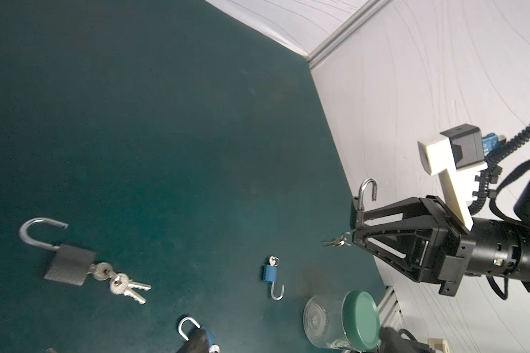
Q1. If this photo were flipped vertically, top to bottom, would the key near (123, 284) be on the left or right side of the green-lidded jar?
A1. left

Q2. Going sideways from the right border of the picture to the key near (123, 284), would the path cross the green-lidded jar's horizontal position?
A2. yes

Q3. If the camera were focused on the key near (123, 284), would switching to the green-lidded jar mean focusing nearer?
A3. no

Q4. Would the key near (123, 284) take up less of the picture if it were relocated to the green-lidded jar's position?
A4. yes

